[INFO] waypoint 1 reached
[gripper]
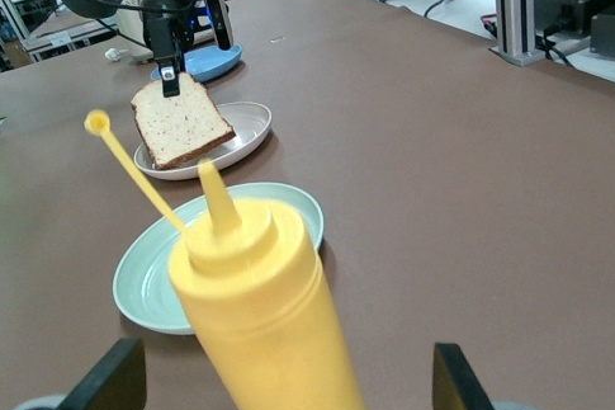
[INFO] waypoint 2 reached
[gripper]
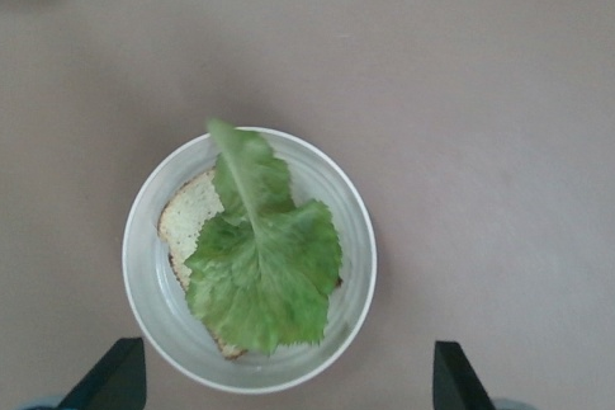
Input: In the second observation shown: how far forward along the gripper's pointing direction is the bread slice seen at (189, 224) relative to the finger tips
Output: 0.222 m
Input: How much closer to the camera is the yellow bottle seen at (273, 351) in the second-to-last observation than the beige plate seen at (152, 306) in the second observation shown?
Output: 0.181 m
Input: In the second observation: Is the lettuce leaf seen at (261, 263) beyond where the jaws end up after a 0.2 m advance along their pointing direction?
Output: no
